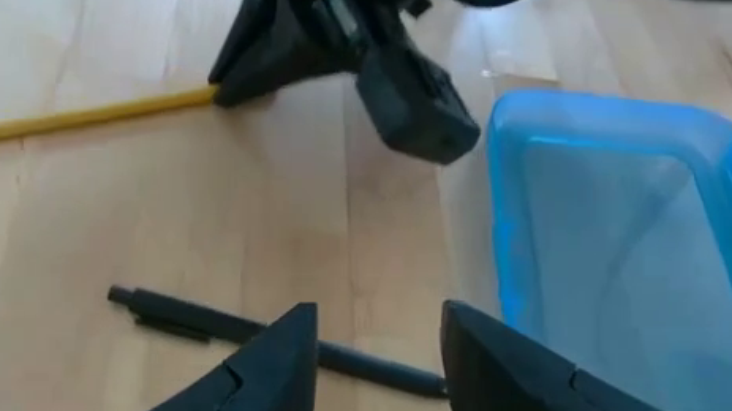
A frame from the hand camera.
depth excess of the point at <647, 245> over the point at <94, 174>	6.6 centimeters
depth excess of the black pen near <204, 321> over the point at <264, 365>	11.8 centimeters
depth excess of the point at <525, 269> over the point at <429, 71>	4.4 centimeters
